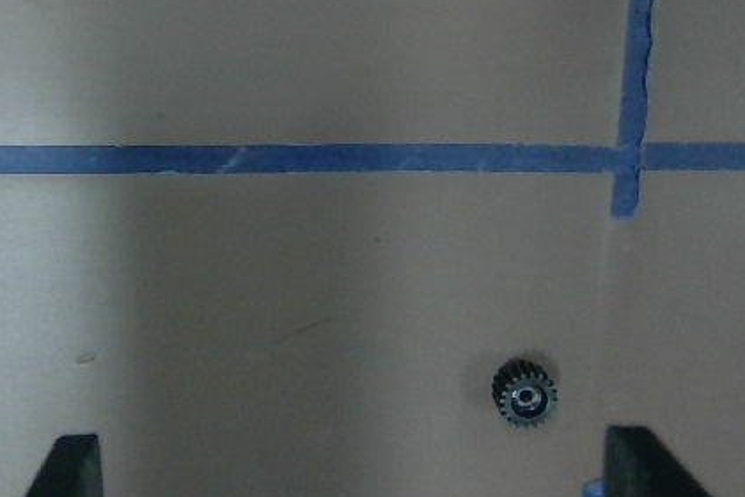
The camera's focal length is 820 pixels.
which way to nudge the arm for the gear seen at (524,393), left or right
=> right
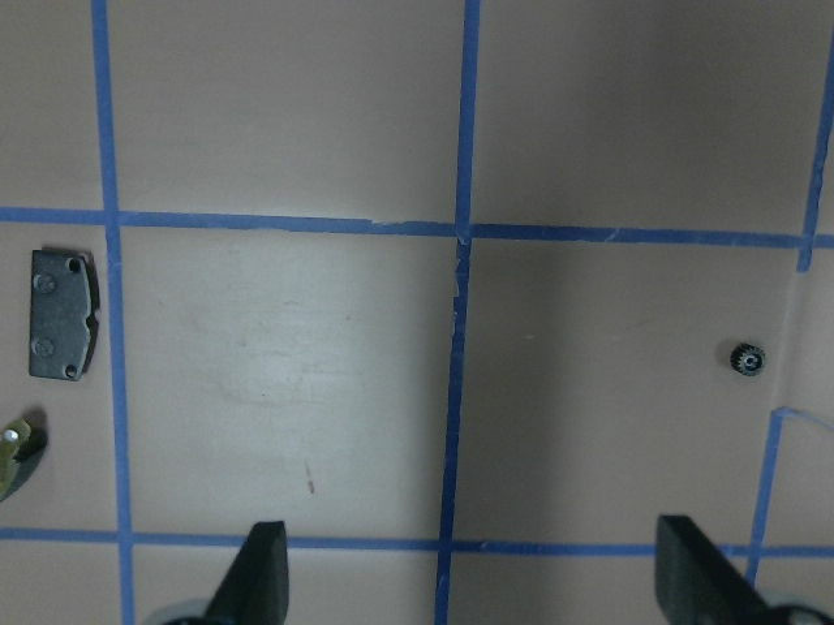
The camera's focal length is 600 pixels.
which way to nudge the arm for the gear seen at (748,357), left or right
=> right
